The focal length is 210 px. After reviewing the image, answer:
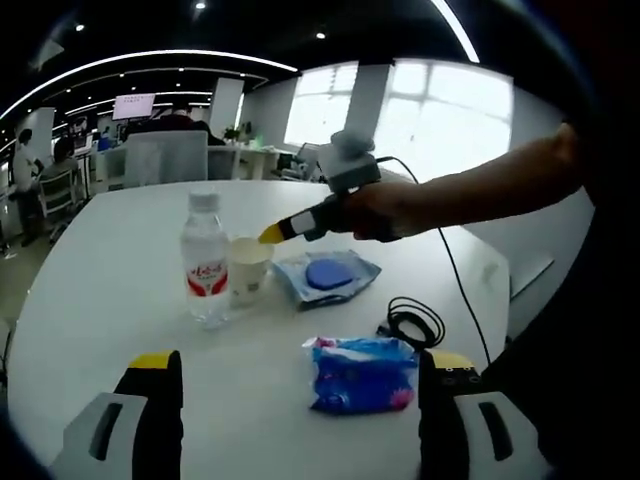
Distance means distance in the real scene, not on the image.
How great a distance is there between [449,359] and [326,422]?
6.86 inches

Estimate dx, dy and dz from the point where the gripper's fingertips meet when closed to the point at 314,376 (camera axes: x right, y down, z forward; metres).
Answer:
(0.007, 0.093, 0.097)

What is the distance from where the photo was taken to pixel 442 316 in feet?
1.18

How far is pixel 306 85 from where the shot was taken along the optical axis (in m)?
3.64

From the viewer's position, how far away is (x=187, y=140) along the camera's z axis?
0.89 metres

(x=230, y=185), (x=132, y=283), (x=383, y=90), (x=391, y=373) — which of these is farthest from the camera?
(x=383, y=90)

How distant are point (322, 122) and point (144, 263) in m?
4.12

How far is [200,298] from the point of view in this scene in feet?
0.72

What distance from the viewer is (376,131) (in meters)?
2.68

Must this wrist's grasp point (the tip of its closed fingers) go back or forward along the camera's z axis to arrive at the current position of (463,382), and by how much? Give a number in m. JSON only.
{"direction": "back", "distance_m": 0.067}

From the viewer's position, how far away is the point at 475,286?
19.23 inches

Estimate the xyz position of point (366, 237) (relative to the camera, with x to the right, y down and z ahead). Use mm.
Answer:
(68, -21, 251)

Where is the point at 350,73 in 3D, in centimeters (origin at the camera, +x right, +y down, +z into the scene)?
(72.3, -325.0, 273.0)

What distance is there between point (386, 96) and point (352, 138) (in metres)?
3.27

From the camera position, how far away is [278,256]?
441 mm

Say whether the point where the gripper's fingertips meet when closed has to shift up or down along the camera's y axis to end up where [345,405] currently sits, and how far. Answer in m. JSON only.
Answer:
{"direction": "down", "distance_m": 0.112}

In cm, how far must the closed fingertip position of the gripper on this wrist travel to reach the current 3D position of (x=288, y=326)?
18.0

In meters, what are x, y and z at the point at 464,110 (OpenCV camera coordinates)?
(1.801, -1.681, 1.540)

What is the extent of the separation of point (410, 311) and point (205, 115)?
6449 millimetres

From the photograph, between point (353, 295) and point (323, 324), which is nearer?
point (323, 324)

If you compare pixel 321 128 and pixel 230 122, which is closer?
pixel 321 128

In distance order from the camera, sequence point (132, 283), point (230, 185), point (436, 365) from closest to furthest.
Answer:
point (436, 365) → point (132, 283) → point (230, 185)

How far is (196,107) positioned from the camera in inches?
167.44

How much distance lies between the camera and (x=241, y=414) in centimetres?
17.1

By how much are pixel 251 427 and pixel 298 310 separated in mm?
192

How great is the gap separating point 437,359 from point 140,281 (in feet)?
1.39

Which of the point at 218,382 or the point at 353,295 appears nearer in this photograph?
the point at 218,382
